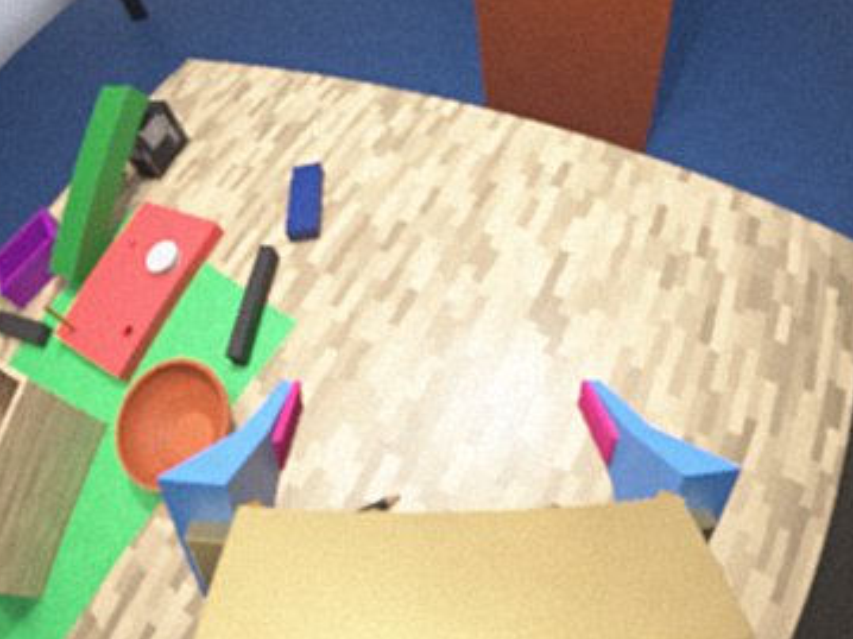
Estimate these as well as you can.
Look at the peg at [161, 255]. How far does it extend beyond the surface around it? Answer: 13 mm
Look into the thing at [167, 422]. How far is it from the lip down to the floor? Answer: 39 mm
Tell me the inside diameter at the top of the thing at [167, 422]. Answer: 106 mm
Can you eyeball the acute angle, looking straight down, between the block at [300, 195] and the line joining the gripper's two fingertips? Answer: 87°
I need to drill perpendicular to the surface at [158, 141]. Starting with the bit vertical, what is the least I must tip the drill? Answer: 90°
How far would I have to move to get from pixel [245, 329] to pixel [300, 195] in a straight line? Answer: 154 mm
